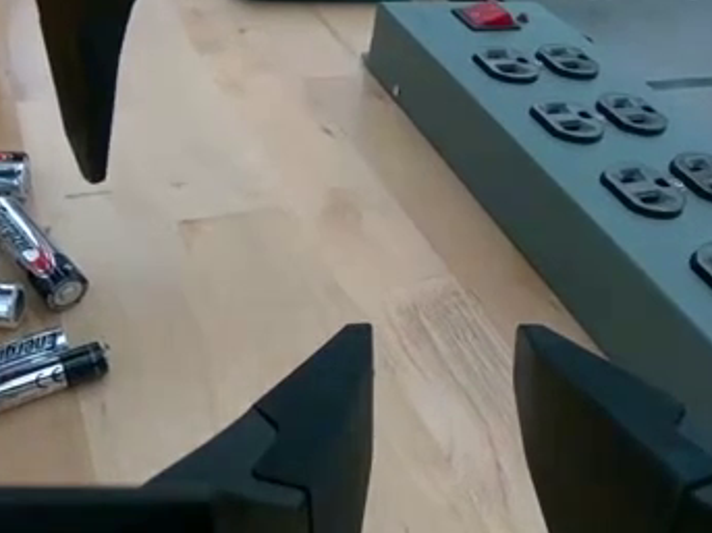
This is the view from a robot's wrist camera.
Find: distance between gripper tips and the battery at <44, 374>. Measure in cm.

13.4 cm

